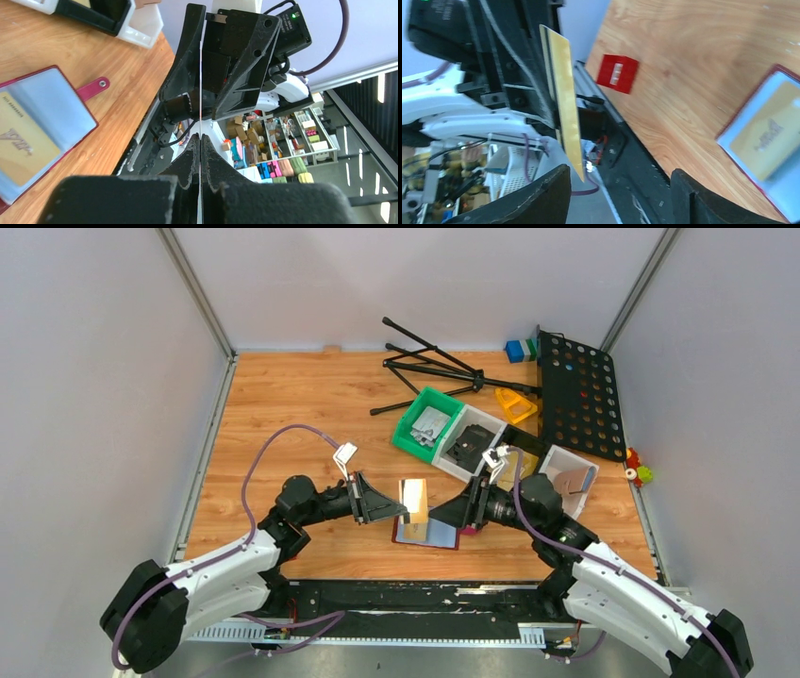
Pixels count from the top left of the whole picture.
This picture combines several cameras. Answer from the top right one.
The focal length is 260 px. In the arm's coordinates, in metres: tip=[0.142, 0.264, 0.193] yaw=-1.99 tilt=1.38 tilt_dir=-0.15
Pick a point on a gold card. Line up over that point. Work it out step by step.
Gold card: at (563, 103)
Spot straight below the gripper: (776, 196)
Offset right in the image ≈ -0.014 m
Offset up in the image ≈ 0.039 m
Image right, in the arm's axes = (cos(yaw), sin(yaw)) = (cos(-1.99), sin(-1.99)) = (-0.407, -0.913)
Image up, in the arm's axes = (-sin(yaw), cos(yaw)) = (0.913, -0.407)
Move = offset right * image right + offset up * image up = -0.014 * (-0.407, -0.913) + 0.039 * (0.913, -0.407) = (0.041, -0.003) m
Goal = tip + move = (0.142, 0.264) + (0.041, -0.003) = (0.183, 0.261) m
Length of the move = sqrt(0.041^2 + (-0.003)^2) = 0.041 m
Lined up to begin with (within 0.02 m)? 0.041 >= 0.02, so no
